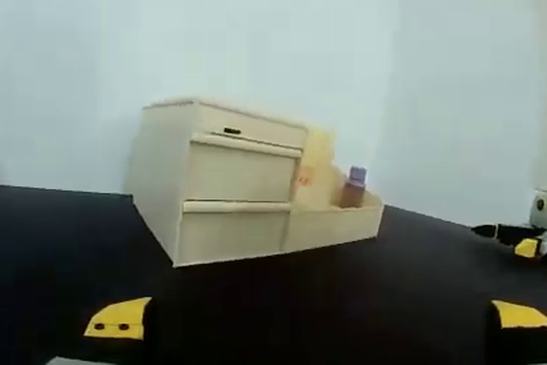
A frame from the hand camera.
**Tell me the width of the drawer at pixel (229,169) in the real world. Round it.**
Approximately 6cm

**Distance of the purple-capped bottle at pixel (354,187) from the lens? Round it.**
Approximately 45cm

